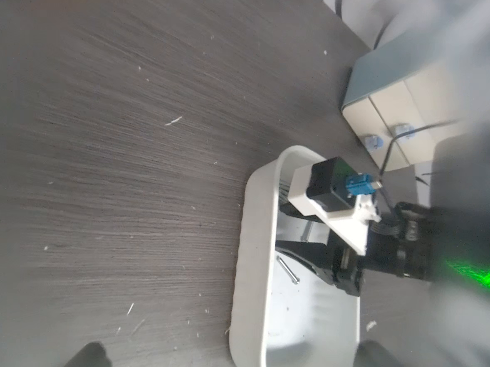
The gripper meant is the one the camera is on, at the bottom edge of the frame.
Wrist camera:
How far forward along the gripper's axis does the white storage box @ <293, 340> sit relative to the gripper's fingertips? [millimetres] 177 mm
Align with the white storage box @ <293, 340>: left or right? right
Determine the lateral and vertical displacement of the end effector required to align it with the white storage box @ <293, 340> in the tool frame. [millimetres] 87 mm right and 206 mm down
